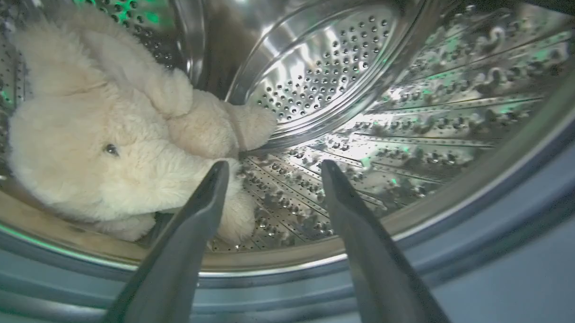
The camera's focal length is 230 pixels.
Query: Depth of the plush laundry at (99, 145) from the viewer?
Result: ~149 millimetres
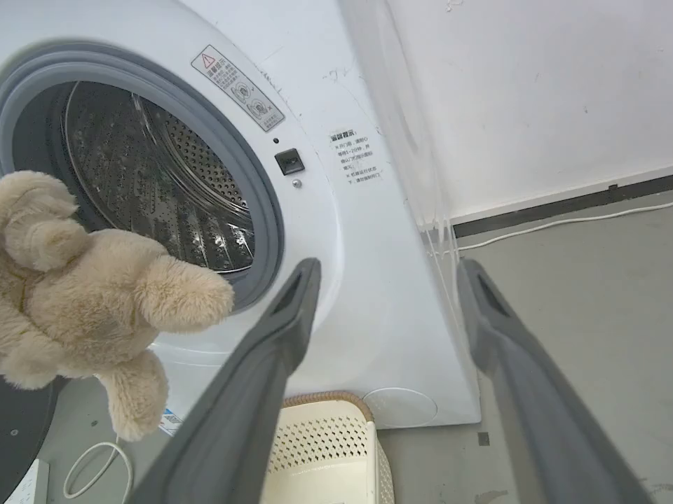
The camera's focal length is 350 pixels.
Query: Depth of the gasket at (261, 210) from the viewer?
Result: ~366 millimetres
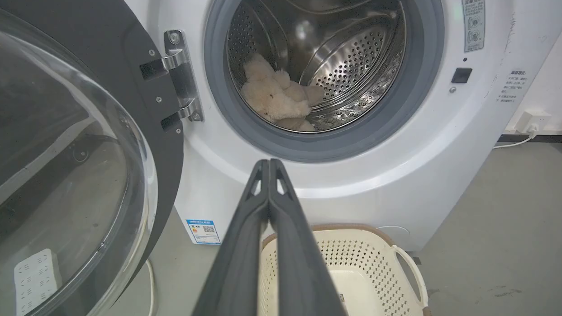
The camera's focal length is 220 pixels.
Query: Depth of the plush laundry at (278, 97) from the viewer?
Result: ~501 millimetres
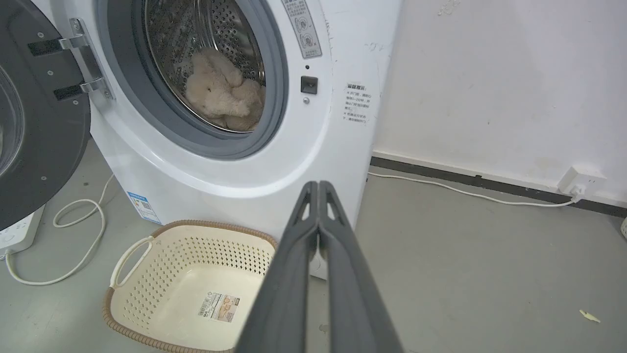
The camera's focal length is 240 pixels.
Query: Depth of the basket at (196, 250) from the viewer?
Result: ~583 millimetres
